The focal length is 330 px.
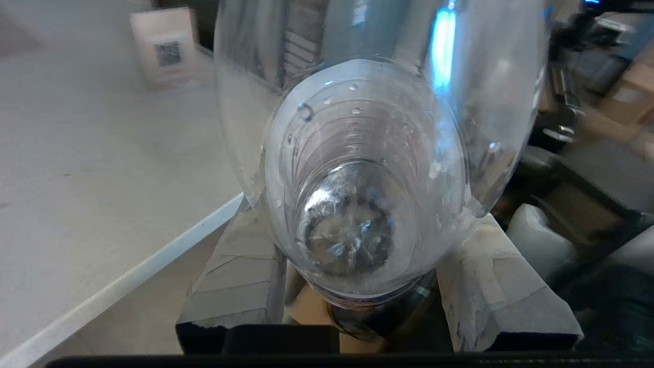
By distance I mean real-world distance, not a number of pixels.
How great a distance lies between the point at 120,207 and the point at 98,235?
4.3 cm

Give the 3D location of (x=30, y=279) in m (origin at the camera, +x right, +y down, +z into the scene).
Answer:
(-0.304, 0.096, 0.330)

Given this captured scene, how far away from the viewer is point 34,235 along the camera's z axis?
0.36 meters

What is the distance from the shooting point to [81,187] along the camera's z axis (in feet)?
1.34

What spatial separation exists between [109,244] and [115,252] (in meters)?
0.01

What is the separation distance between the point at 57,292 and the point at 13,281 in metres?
0.04

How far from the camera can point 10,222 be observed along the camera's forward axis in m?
0.36

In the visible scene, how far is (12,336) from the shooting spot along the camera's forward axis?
299 mm

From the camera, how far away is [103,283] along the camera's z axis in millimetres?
348

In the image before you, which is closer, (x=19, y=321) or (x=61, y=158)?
(x=19, y=321)

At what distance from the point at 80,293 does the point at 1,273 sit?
7.5cm

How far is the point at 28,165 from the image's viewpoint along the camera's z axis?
412 millimetres

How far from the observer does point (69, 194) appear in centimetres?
39.9

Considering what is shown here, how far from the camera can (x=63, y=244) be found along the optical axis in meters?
0.36

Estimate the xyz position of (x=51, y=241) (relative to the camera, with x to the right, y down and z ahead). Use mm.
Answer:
(-307, 62, 358)

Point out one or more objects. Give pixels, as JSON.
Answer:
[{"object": "clear water bottle", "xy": [368, 169]}]
